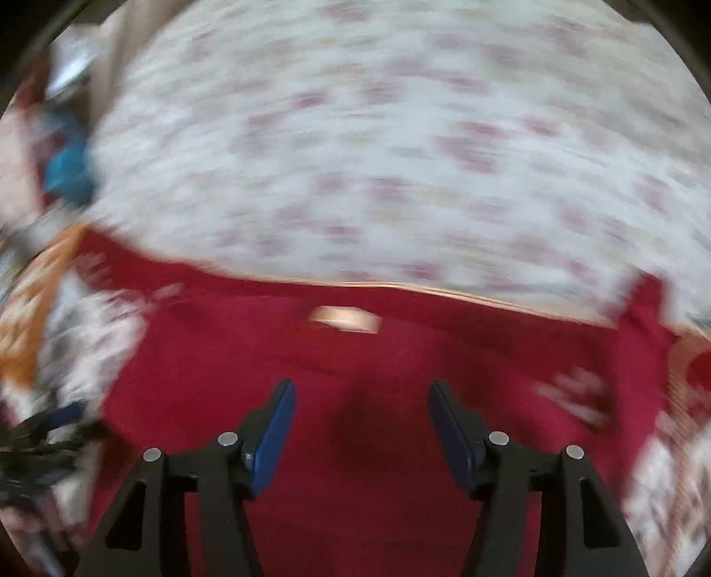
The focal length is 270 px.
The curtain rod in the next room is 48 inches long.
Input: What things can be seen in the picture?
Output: Red cloth, floral-patterned fabric, gripper fingers, a small pale patch, a blue item, an orange patterned item and a dark object at the left edge.
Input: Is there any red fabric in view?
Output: Yes, there is.
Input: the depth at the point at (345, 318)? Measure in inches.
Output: The depth is 10 in.
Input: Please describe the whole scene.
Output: A gripper with two dark fingers is held over a deep red cloth with a thin gold-coloured edge and a small pale patch near its top. Behind it is pale fabric with a pinkish floral pattern. Various blurry items, including something blue and something orange, are along the left side.
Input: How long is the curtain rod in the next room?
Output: The curtain rod in the next room is 48 inches long.
